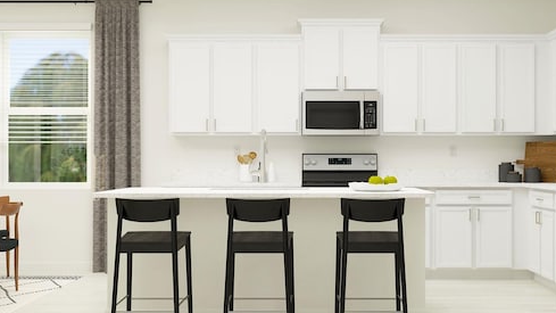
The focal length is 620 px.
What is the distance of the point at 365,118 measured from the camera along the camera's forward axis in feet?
20.4

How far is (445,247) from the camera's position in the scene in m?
5.97

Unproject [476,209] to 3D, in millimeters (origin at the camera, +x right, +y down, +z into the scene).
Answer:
(1958, 526, 5972)

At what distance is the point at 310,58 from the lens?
6255 mm

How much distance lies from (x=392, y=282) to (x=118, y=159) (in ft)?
11.3

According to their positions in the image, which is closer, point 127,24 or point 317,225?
point 317,225

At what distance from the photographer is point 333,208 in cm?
434

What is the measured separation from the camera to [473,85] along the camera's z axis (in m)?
6.24

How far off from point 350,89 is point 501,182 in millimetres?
1875

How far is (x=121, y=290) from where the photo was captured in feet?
14.5

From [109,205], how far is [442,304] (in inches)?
107

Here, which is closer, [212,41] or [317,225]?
[317,225]

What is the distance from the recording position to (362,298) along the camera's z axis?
4.12 metres

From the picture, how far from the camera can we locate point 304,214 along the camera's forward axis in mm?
4359

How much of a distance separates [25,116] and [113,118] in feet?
3.49

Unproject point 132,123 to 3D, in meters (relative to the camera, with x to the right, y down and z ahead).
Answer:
(-1.53, -0.35, 6.58)

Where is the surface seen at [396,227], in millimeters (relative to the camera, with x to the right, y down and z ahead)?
(840, 501, 4335)

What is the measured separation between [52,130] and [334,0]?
3394 millimetres

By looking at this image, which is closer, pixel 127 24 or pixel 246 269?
pixel 246 269

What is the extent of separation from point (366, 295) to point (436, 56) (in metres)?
2.96

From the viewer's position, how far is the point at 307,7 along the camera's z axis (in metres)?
6.62
